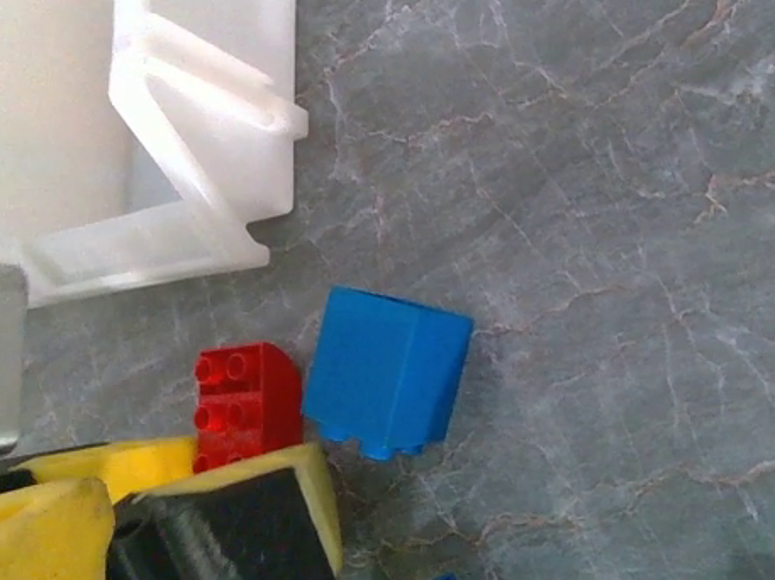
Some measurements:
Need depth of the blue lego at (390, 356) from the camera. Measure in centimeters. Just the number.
17.8

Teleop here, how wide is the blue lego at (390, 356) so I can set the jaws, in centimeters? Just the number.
4.3

